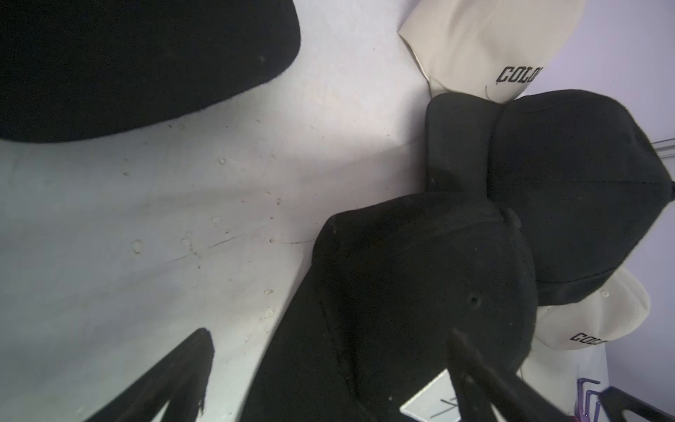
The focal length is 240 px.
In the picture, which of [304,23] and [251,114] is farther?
[304,23]

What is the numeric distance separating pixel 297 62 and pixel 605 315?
42.1 cm

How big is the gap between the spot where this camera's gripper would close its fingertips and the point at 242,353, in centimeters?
5.9

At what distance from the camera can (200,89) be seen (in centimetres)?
10.2

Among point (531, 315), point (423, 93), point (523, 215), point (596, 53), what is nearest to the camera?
point (531, 315)

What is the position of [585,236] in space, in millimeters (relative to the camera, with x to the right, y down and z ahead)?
(190, 20, 177)

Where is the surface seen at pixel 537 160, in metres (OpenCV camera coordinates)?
(0.167, -0.036, 0.192)

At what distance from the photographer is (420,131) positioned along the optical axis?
0.739 ft

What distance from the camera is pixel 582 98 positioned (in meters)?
0.192

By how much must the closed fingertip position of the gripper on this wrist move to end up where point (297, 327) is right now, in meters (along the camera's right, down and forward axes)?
(-0.020, 0.015, 0.043)

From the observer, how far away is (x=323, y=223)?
0.158 metres

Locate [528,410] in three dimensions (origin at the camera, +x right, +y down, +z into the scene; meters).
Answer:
(0.050, 0.049, 0.061)

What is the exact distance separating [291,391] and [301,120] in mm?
151

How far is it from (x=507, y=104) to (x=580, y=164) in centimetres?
9.3

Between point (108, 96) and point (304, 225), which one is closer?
point (108, 96)

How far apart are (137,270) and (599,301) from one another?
44.0cm

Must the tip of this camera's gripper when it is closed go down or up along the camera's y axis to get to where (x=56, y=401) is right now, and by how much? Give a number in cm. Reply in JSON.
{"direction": "down", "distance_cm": 1.8}

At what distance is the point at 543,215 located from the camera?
0.618 ft

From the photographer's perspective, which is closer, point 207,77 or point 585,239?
point 207,77

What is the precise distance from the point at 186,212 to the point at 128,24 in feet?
0.242

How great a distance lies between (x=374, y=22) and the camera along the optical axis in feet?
0.676

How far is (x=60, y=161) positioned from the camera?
0.096 meters

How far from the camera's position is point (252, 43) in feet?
0.402

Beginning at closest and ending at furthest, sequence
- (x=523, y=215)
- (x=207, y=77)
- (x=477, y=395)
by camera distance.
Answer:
(x=477, y=395) < (x=207, y=77) < (x=523, y=215)

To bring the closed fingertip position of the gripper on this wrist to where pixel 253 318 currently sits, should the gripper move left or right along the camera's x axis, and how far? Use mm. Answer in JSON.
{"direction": "left", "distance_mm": 43}

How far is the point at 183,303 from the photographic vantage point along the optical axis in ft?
0.369

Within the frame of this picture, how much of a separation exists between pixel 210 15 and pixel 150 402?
0.142m
